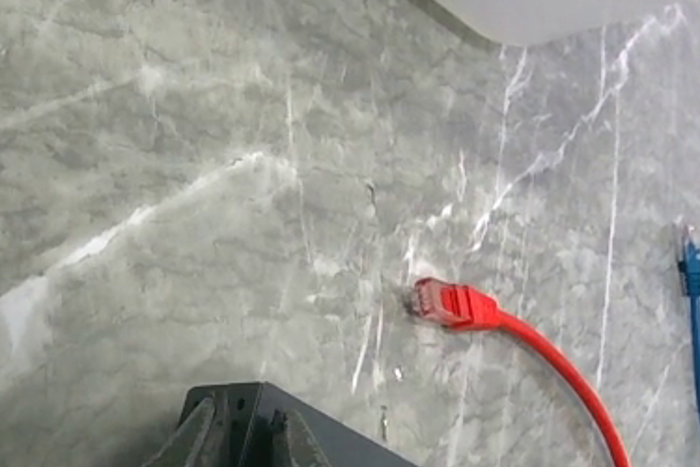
### Along the tool's pointing axis, how far past the tip is the red plug near (456, 307)?
8 centimeters more.

### Side offset from my fingertips to the red plug near (456, 307)?
Close to 6 centimeters to the right.

